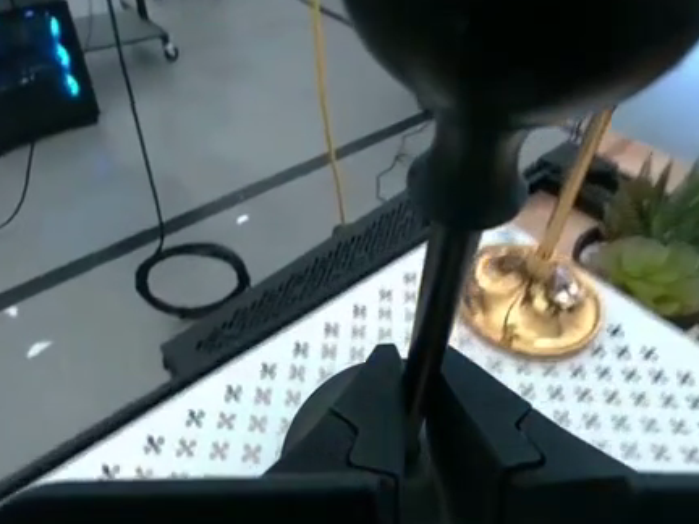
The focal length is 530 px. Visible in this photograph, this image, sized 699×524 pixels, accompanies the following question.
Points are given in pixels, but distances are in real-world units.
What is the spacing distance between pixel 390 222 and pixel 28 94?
177.0 cm

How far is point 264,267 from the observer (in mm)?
1657

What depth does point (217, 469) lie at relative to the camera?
171 millimetres

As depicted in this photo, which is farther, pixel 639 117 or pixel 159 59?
pixel 159 59

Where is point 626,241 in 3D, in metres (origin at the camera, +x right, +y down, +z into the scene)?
(0.201, -0.015, 0.375)

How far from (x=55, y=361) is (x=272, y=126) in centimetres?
132.7

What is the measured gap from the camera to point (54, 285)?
1.55m

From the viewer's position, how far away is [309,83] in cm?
260.9

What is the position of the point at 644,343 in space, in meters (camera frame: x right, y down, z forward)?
(0.125, 0.035, 0.219)

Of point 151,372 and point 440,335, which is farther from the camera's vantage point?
point 151,372

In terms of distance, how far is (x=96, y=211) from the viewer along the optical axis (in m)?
1.80

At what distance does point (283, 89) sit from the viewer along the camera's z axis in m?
2.55

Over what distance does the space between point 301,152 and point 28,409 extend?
133.4 centimetres

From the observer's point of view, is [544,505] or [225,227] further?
[225,227]

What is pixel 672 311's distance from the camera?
0.34 meters

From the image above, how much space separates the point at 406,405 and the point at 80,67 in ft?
7.90

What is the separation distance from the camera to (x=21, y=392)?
1292 mm
